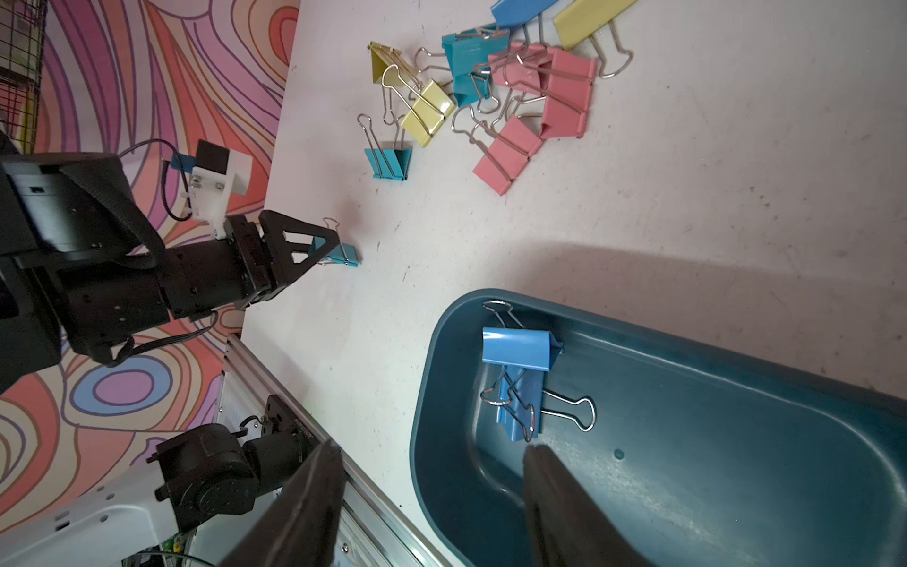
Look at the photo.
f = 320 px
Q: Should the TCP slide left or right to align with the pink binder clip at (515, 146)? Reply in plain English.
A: Measured against the claw, the pink binder clip at (515, 146) lies right.
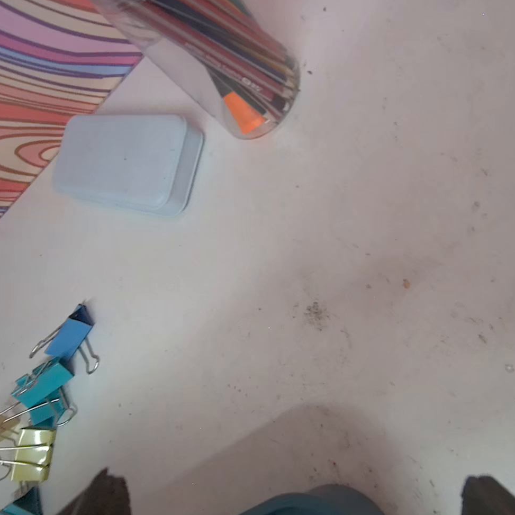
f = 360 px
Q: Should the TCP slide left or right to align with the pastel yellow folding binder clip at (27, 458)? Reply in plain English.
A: Measured against the claw, the pastel yellow folding binder clip at (27, 458) lies left.
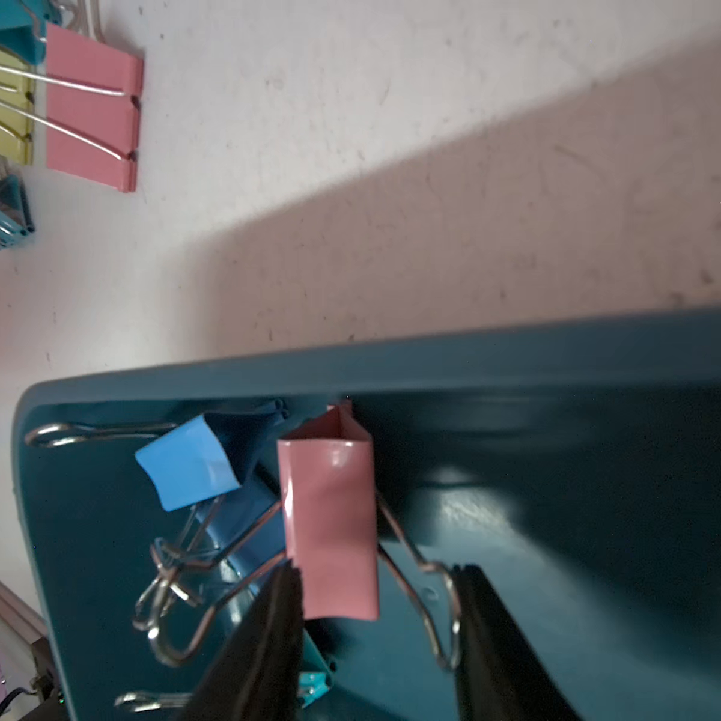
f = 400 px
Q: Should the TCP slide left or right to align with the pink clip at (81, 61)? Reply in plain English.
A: Measured against the claw, the pink clip at (81, 61) lies left.
